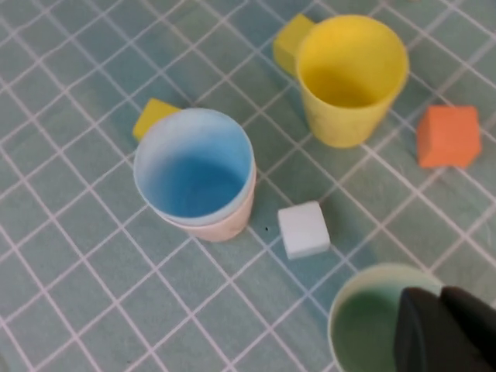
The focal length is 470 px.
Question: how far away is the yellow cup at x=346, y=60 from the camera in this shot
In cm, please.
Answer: 38.8 cm.

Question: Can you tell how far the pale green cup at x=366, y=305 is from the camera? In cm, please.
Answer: 33.8 cm.

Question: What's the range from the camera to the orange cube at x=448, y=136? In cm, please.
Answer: 35.6 cm.

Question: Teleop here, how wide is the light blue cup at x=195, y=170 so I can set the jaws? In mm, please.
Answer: 75 mm.

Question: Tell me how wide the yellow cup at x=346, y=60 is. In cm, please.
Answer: 7.9 cm.

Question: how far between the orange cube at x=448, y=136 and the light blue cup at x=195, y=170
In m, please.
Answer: 0.193 m.

